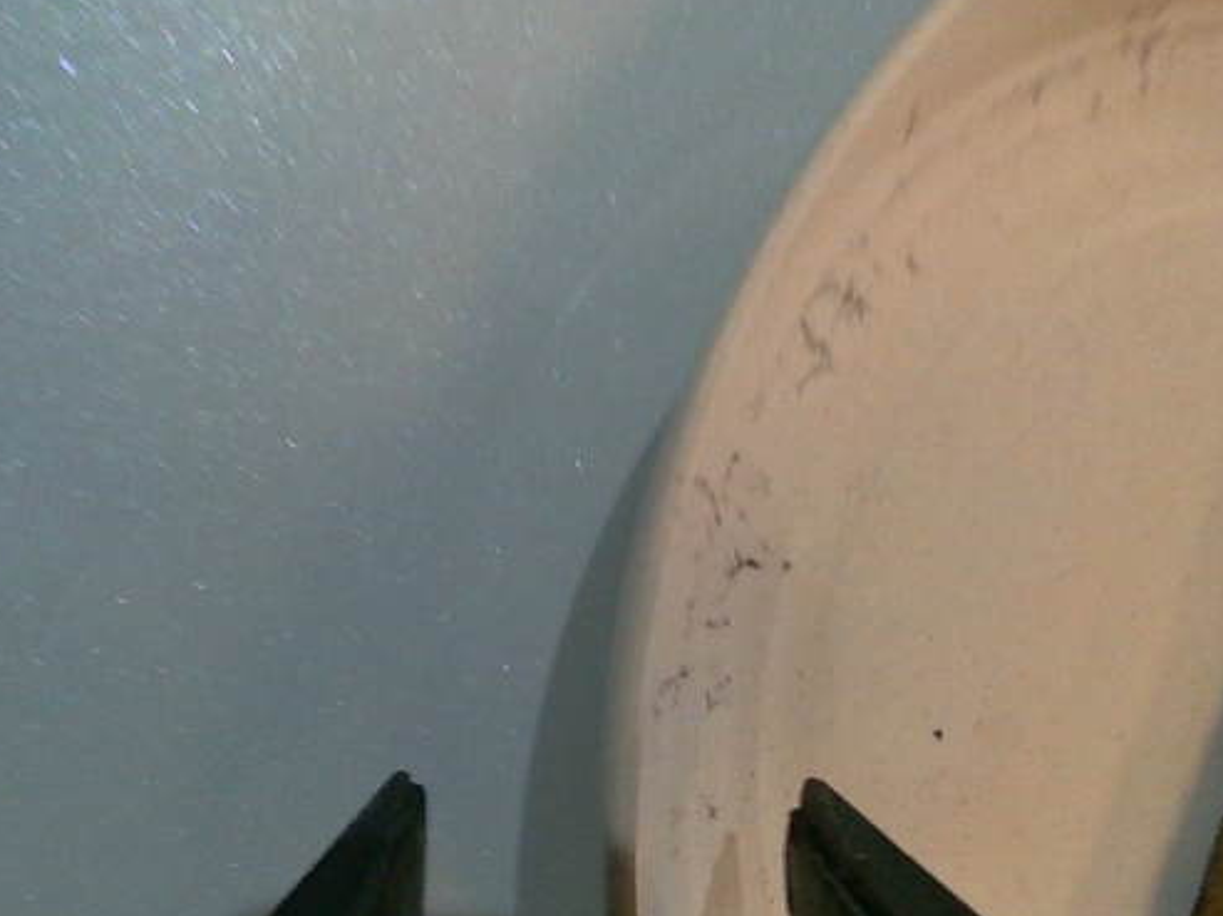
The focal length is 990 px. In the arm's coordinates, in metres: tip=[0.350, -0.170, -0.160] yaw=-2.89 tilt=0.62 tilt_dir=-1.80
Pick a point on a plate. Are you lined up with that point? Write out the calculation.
Plate: at (971, 562)
Going straight down, the gripper lands at: (539, 780)
Offset right in the picture ≈ 0.055 m
Offset up in the picture ≈ 0.028 m
Picture right, in the arm's axes = (cos(yaw), sin(yaw)) = (cos(-2.89), sin(-2.89)) = (-0.969, -0.249)
Picture up, in the arm's axes = (-sin(yaw), cos(yaw)) = (0.249, -0.969)
Move = offset right × picture right + offset up × picture up = 0.055 × (-0.969, -0.249) + 0.028 × (0.249, -0.969) = (-0.046, -0.041) m
New position = tip + move = (0.350, -0.170) + (-0.046, -0.041) = (0.304, -0.211) m
Length of the move = √((-0.046)² + (-0.041)²) = 0.062 m
Lined up (within 0.02 m)? 0.062 ≥ 0.02, so no
